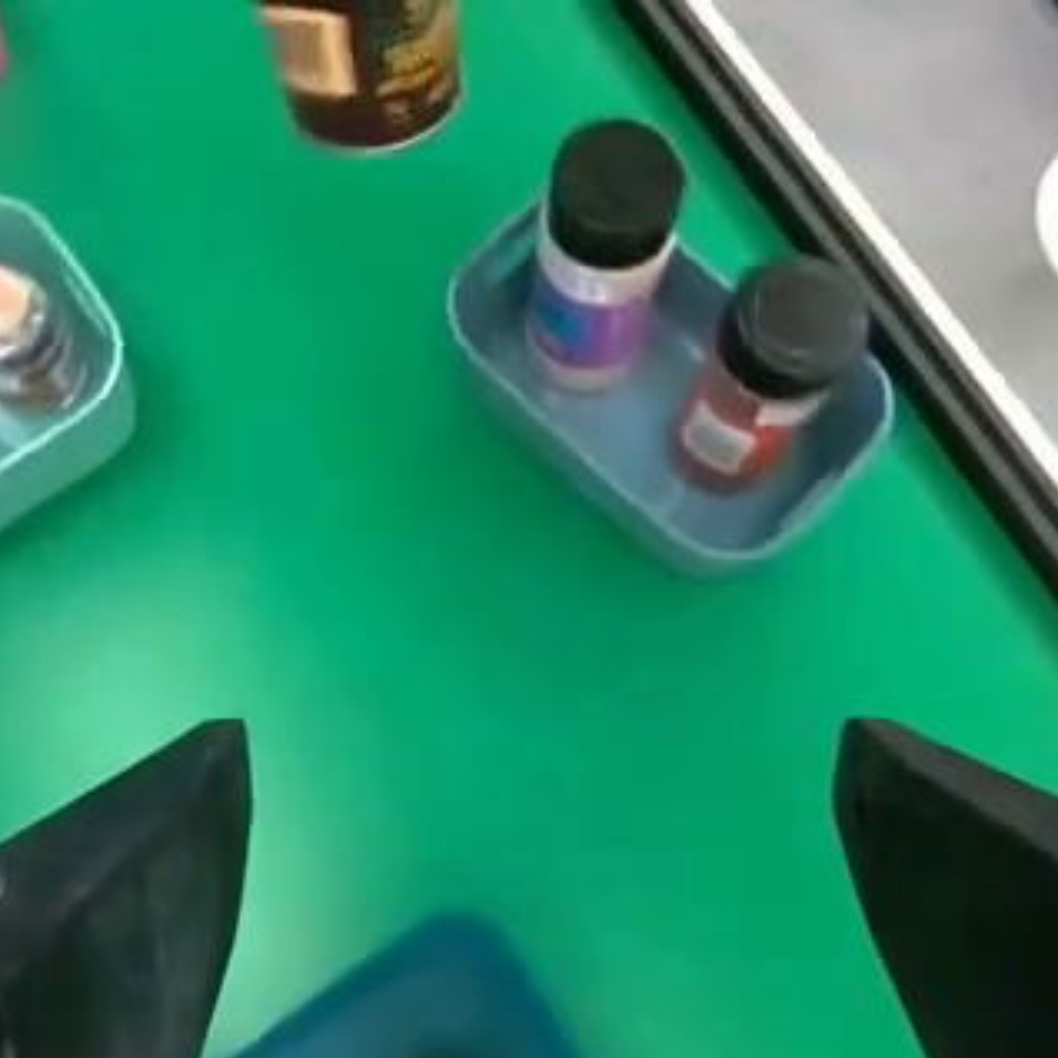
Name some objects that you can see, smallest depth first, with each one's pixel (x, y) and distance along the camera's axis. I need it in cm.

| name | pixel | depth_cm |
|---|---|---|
| dark brown jar | [354, 74] | 27.7 |
| small glass spice bottle | [793, 327] | 34.5 |
| small glass spice bottle | [610, 211] | 34.8 |
| blue plastic tray | [613, 444] | 44.6 |

